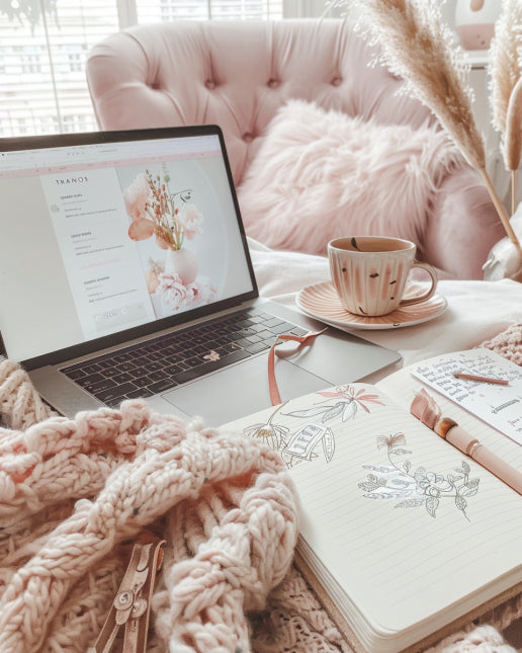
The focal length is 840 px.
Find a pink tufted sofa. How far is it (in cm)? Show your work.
Position in the image: (260, 89)
Edge pixels: (114, 34), (497, 217)
Apparent span = √((497 − 114)² + (217 − 34)²) = 424 px
True span ≈ 77.8 cm
Distance = focal length × true span / apparent span = 840 × 77.8 / 424 = 154.1 cm
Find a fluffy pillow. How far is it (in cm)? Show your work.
Position in the image: (341, 179)
Edge pixels: (238, 191), (464, 163)
Apparent span = √((464 − 238)² + (191 − 163)²) = 228 px
True span ≈ 37.4 cm
Distance = focal length × true span / apparent span = 840 × 37.4 / 228 = 137.8 cm
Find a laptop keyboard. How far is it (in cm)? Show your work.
Position in the image: (178, 355)
Edge pixels: (81, 386), (303, 329)
Apparent span = √((303 − 81)² + (386 − 329)²) = 229 px
True span ≈ 23.7 cm
Distance = focal length × true span / apparent span = 840 × 23.7 / 229 = 86.9 cm
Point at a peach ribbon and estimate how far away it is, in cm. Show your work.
Position in the image: (285, 354)
Edge pixels: (270, 400), (313, 331)
Apparent span = √((313 − 270)² + (400 − 331)²) = 81 px
True span ≈ 8.6 cm
Distance = focal length × true span / apparent span = 840 × 8.6 / 81 = 89.2 cm
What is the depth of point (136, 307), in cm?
90.8
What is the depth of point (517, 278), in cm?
105.9
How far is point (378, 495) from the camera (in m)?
0.641
